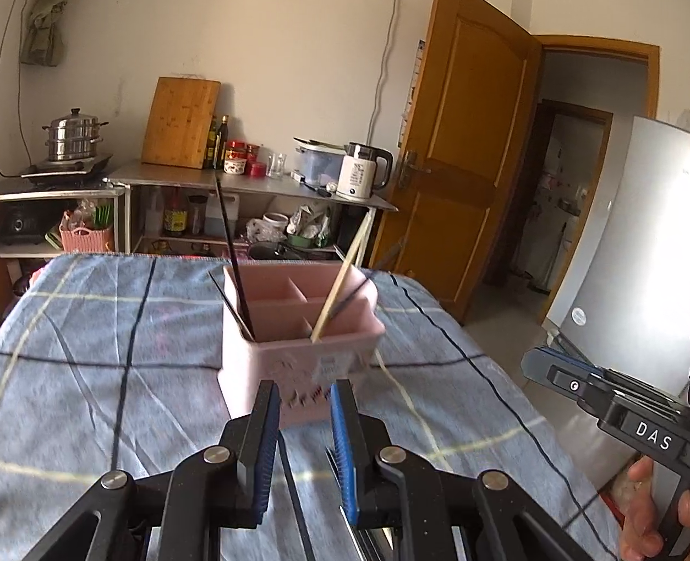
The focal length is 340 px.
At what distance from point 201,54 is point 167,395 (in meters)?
1.595

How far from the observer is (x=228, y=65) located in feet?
4.317

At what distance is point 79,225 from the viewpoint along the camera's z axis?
1.001m

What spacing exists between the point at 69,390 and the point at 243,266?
0.788 feet

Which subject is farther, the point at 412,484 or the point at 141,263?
the point at 141,263

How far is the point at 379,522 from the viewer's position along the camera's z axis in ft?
0.209

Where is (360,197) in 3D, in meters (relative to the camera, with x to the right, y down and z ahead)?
(0.067, -0.343, 1.382)

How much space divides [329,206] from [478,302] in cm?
167.8

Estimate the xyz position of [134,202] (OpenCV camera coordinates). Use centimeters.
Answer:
(-82.8, -32.9, 113.9)

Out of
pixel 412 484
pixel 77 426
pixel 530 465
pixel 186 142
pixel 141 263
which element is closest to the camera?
pixel 412 484

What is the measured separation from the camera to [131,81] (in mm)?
1160

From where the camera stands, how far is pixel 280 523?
222mm

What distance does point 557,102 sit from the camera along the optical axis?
240.2 cm

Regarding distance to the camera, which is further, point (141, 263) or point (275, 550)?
point (141, 263)

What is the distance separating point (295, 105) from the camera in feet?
5.003

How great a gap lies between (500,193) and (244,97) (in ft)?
4.792

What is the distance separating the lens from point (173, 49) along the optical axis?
1.173m

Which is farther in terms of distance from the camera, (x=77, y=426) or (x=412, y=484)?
(x=77, y=426)

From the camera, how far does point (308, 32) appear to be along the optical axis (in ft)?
4.461

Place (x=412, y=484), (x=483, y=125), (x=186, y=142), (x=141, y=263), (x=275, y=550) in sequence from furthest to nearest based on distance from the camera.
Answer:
(x=483, y=125), (x=186, y=142), (x=141, y=263), (x=275, y=550), (x=412, y=484)

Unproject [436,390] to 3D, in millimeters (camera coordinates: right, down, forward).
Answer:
(128, 148, 434)

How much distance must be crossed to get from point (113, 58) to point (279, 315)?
167.5 cm

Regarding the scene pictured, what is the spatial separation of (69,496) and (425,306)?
649mm
